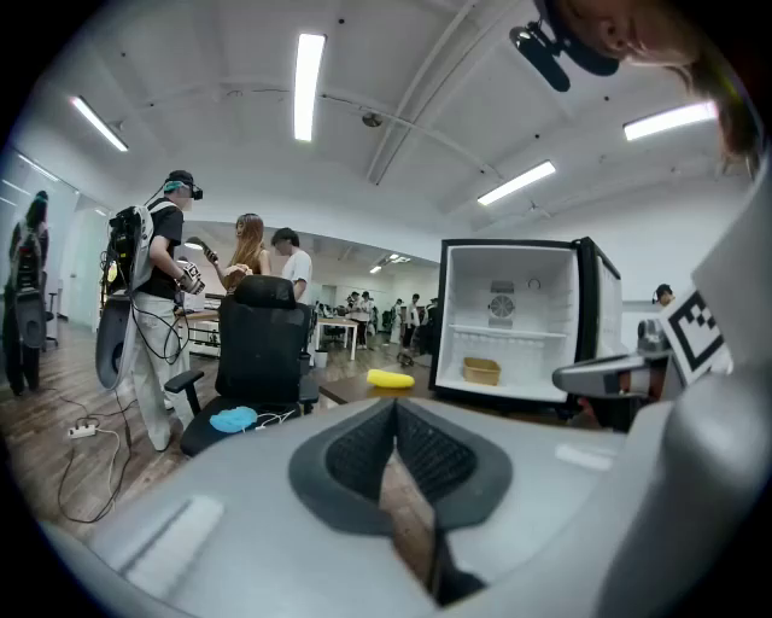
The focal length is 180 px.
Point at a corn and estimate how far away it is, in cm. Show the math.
Pixel: (389, 380)
Opposite edges: (368, 376), (413, 385)
Size in the image = √((413 - 368)² + (385 - 376)²) = 46 px
True size ≈ 15.5 cm
Distance = focal length · true size / size in the image = 180 · 15.5 / 46 = 60.7 cm
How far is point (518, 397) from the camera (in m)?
0.411
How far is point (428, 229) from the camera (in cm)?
349.4
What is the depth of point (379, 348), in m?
4.662
